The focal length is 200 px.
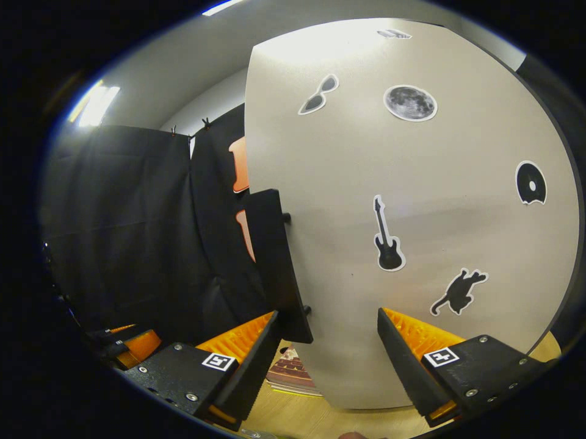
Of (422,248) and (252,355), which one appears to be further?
(422,248)

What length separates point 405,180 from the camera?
0.119 m

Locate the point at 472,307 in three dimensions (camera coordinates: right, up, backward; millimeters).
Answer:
(139, -82, -90)

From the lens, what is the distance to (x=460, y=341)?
55 mm

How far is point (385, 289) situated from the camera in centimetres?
12.9

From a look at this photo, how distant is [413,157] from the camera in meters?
0.114

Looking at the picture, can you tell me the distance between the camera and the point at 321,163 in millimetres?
150

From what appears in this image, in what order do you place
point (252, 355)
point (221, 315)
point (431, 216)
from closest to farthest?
point (252, 355) → point (431, 216) → point (221, 315)

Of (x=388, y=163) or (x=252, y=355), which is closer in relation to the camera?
(x=252, y=355)

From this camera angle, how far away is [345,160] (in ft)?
0.460

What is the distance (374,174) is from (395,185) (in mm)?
18

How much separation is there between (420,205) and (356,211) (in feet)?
0.157

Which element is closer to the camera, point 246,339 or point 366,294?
point 246,339

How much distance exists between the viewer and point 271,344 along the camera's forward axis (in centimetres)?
10.9

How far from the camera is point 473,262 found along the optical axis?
0.305 feet

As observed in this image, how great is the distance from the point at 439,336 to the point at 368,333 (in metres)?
0.080

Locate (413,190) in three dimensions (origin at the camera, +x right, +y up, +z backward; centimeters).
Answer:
(8.3, 2.4, -11.6)

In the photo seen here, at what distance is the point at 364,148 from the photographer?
132 mm

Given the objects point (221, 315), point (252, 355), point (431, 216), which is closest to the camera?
point (252, 355)

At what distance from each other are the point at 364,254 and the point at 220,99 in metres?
1.517

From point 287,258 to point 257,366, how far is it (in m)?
0.084

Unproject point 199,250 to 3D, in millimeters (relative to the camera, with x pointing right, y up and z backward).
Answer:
(-333, -118, -629)

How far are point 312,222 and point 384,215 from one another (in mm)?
58
